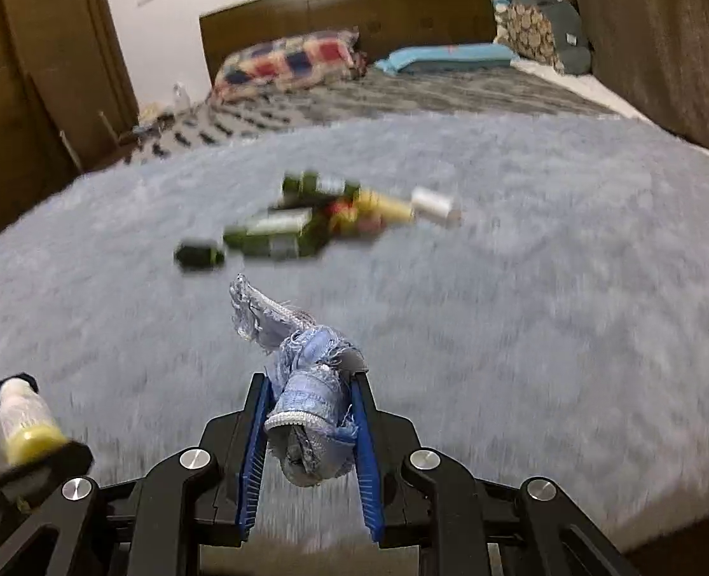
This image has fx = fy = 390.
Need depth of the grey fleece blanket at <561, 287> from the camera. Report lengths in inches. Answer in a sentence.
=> Looking through the camera, the grey fleece blanket at <561, 287> is about 10.3 inches away.
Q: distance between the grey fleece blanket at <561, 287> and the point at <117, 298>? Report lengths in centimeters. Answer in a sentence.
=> The straight-line distance between the grey fleece blanket at <561, 287> and the point at <117, 298> is 39.7 centimeters.
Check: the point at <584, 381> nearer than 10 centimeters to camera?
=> no
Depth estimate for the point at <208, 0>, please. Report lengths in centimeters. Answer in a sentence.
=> The point at <208, 0> appears at a camera distance of 152.5 centimeters.
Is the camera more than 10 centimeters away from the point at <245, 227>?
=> yes
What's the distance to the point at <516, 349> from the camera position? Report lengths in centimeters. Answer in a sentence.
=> From where the picture was taken, the point at <516, 349> is about 22.5 centimeters away.
